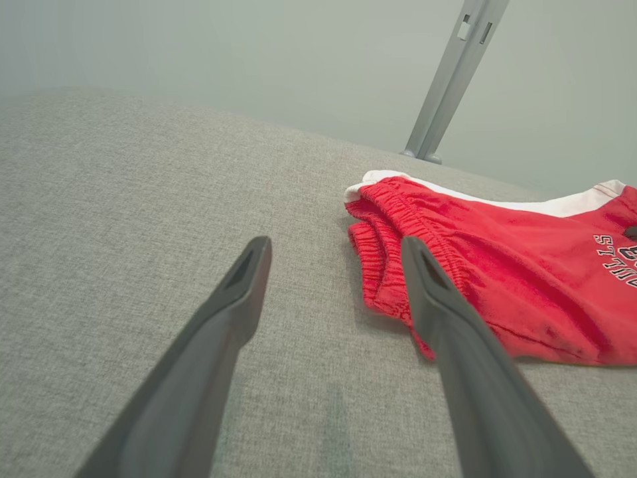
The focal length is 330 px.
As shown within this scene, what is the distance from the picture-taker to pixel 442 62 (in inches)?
22.46

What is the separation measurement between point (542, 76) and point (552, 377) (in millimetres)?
614

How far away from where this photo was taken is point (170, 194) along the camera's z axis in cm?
23.1

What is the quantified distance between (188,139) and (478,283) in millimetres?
263

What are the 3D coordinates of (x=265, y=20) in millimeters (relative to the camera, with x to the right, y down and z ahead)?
(-94, -385, 552)

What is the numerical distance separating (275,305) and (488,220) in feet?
0.520

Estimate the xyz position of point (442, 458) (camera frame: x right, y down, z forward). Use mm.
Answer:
(56, 99, 144)

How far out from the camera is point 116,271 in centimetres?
17.8

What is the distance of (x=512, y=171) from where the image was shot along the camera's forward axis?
70.6 centimetres

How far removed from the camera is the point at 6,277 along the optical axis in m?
0.165

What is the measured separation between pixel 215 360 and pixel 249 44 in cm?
64.7

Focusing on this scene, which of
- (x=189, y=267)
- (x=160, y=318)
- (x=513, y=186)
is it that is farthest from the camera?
(x=513, y=186)

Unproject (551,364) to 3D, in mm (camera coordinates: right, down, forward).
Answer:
(140, 76, 189)

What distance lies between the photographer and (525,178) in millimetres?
711

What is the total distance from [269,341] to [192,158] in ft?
0.580

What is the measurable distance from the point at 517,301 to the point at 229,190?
0.205 metres

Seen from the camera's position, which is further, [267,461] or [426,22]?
[426,22]

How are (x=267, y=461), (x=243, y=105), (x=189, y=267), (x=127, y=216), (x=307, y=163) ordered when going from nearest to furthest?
(x=267, y=461) < (x=189, y=267) < (x=127, y=216) < (x=307, y=163) < (x=243, y=105)

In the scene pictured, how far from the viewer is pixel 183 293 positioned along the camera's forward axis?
176mm

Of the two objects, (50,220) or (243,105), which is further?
(243,105)

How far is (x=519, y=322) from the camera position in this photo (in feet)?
0.582

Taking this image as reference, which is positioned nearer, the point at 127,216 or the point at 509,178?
the point at 127,216

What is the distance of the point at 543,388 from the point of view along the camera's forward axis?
0.176m
